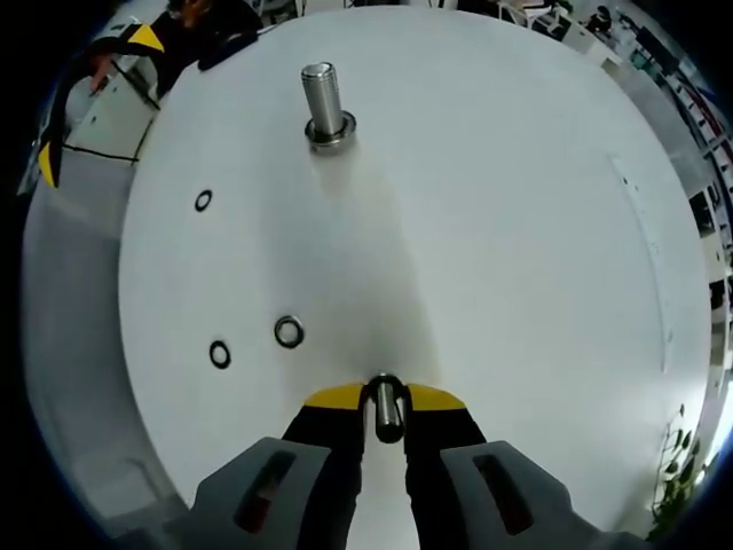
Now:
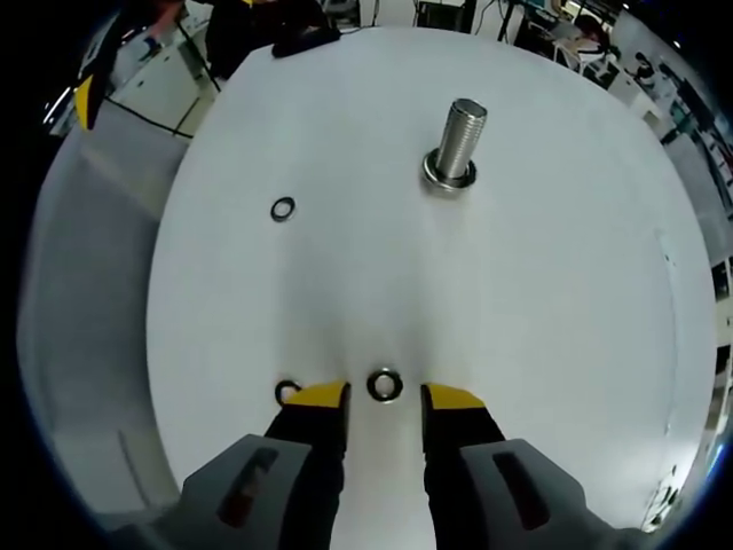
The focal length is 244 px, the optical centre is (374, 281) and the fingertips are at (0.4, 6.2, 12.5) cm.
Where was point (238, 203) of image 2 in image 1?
[173, 205]
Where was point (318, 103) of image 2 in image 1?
[235, 104]
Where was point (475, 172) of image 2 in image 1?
[354, 121]
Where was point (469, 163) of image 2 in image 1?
[345, 115]
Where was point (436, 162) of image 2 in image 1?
[313, 124]
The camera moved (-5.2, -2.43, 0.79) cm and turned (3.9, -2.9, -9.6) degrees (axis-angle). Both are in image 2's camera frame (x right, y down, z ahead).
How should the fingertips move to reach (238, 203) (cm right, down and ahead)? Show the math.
Same point in image 1: (173, 205)
Lens distortion: too large to triangulate
Depth by eye ≈ 15.4 cm
Right of the camera ≈ -10.1 cm
Down from the camera ≈ -5.8 cm
Offset = (right, down, depth) - fingertips = (-10.1, -5.8, 15.4) - (0.4, 6.2, 12.5) = (-10.5, -12.0, 2.9) cm
Between the fingers? no
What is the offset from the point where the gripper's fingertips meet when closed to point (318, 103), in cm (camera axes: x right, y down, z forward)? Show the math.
Same point in image 1: (235, 104)
Lens distortion: too large to triangulate
Depth by eye ≈ 18.0 cm
Right of the camera ≈ -5.2 cm
Down from the camera ≈ -16.7 cm
Offset = (right, down, depth) - fingertips = (-5.2, -16.7, 18.0) - (0.4, 6.2, 12.5) = (-5.6, -22.9, 5.5) cm
Between the fingers? no
